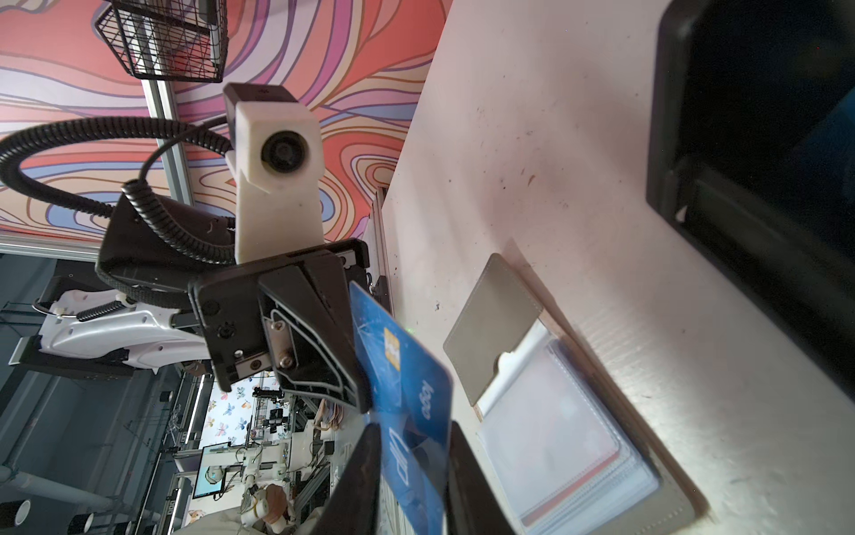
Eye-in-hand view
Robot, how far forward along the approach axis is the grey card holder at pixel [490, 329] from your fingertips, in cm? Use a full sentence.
Along the tool axis, the grey card holder at pixel [490, 329] sits beyond the tool tip by 12.6 cm.
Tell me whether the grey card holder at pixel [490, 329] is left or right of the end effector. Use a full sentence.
Horizontally, the grey card holder at pixel [490, 329] is offset from the gripper to the right.
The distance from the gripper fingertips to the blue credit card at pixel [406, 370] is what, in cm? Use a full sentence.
The Euclidean distance from the gripper fingertips to the blue credit card at pixel [406, 370] is 2.3 cm.
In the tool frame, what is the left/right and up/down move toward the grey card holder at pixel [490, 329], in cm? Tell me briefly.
Go 6.4 cm to the right and 5.8 cm down.
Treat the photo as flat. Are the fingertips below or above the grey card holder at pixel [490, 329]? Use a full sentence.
The fingertips appear below the grey card holder at pixel [490, 329] in the photo.
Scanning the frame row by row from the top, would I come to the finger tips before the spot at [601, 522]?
Yes.
